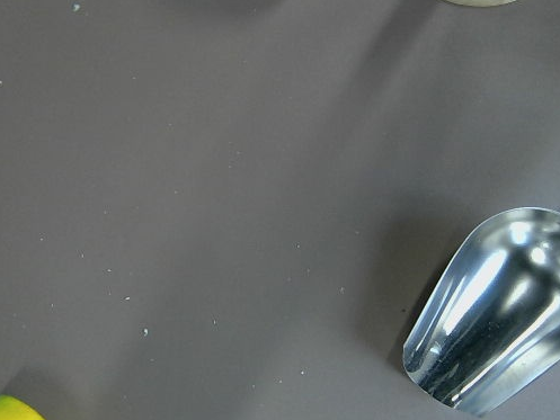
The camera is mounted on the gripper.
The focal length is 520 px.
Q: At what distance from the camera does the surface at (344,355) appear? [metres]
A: 0.37 m
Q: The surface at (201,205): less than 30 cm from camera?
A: no
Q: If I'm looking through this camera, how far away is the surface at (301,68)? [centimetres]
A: 40 cm
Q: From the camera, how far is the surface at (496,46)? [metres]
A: 0.40 m
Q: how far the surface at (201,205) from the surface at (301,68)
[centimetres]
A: 13 cm
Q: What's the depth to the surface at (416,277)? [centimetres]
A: 37 cm
